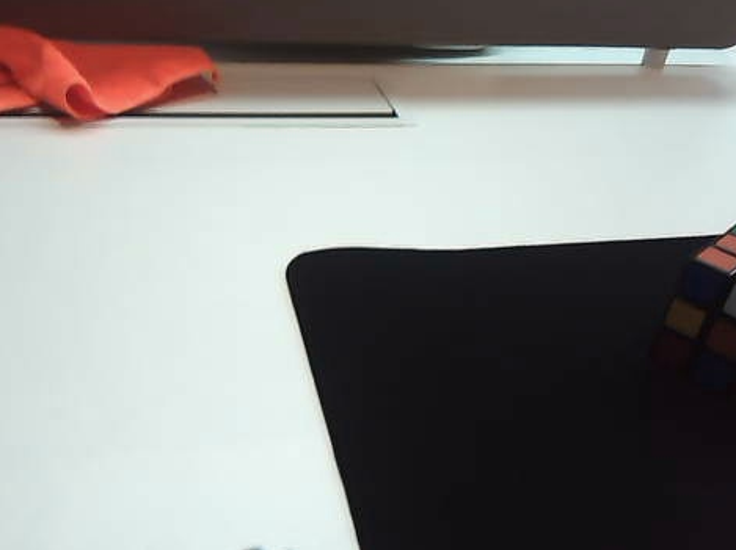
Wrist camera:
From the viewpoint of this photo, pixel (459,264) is 41 centimeters away.
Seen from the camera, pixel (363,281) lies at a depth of 39 centimeters.
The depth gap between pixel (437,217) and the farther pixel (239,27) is 20 centimeters.
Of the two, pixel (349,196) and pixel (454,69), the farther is pixel (454,69).
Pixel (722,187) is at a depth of 54 centimeters.
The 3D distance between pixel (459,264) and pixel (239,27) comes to 37 centimeters.
